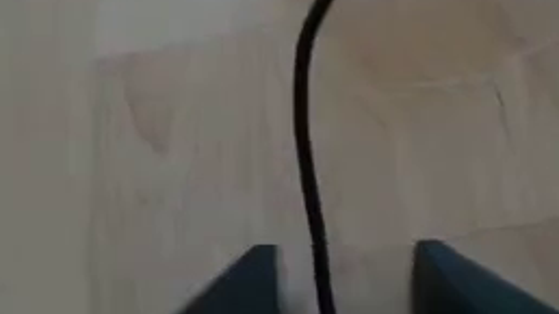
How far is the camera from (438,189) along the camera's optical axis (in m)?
0.12

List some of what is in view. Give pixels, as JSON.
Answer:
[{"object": "cord", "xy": [302, 109]}]

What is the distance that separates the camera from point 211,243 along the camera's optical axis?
0.12 m

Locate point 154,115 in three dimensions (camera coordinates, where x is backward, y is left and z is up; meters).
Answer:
(-0.134, 0.024, 0.008)

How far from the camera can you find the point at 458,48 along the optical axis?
0.14 meters

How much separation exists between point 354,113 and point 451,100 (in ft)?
0.06

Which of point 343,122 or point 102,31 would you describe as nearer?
point 343,122

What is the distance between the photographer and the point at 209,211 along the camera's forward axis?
121 mm

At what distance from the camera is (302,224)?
0.12 metres

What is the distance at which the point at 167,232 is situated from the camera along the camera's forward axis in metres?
0.12

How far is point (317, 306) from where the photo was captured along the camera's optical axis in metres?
0.11

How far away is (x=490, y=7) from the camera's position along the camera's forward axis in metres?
0.14

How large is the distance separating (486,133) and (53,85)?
0.09 m

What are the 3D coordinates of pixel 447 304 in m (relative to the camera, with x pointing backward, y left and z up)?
(-0.085, -0.020, -0.018)

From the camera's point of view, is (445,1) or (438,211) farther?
(445,1)

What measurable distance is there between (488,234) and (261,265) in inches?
1.55

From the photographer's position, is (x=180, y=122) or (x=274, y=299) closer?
(x=274, y=299)
